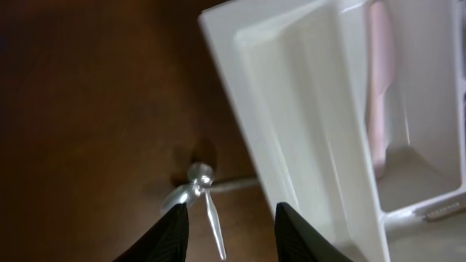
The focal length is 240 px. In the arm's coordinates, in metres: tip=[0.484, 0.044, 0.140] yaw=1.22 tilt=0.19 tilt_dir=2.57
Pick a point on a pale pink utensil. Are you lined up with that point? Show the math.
Pale pink utensil: at (382, 46)
Spot straight below the gripper: (227, 125)
Error right in the picture: about 0.144 m
Error up in the picture: about 0.076 m
Picture right, in the arm's axes = (cos(yaw), sin(yaw)) = (cos(1.22), sin(1.22)) = (0.344, 0.939)
Picture up, in the arm's axes = (-sin(yaw), cos(yaw)) = (-0.939, 0.344)
Move = error right * picture right + error up * picture up = 0.144 * (0.344, 0.939) + 0.076 * (-0.939, 0.344) = (-0.022, 0.161) m
Goal = tip + move = (0.484, 0.044) + (-0.022, 0.161) = (0.462, 0.205) m
Length of the move = sqrt((-0.022)^2 + 0.161^2) = 0.162 m
Lined up (within 0.02 m)? 0.162 >= 0.02, so no
